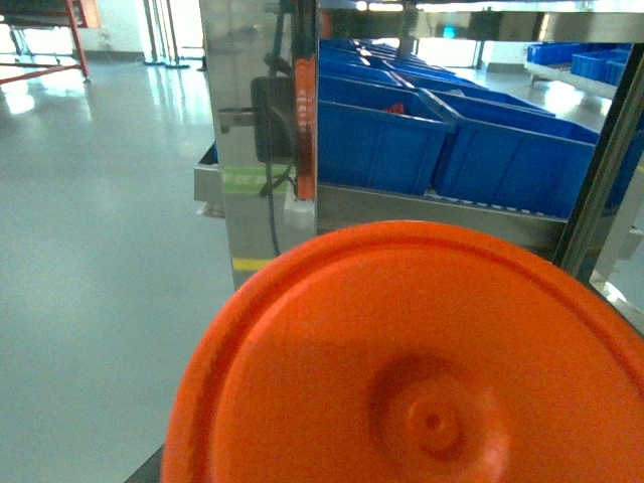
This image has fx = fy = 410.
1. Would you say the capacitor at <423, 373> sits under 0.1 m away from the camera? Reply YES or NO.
YES.
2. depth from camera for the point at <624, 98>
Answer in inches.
It's roughly 27.4 in from the lens.
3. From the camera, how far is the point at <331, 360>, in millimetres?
77 mm.
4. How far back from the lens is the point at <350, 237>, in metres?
I'd estimate 0.086 m.
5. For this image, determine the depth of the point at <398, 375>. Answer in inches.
The camera is 3.0 in from the point at <398, 375>.
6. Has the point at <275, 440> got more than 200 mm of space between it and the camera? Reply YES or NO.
NO.
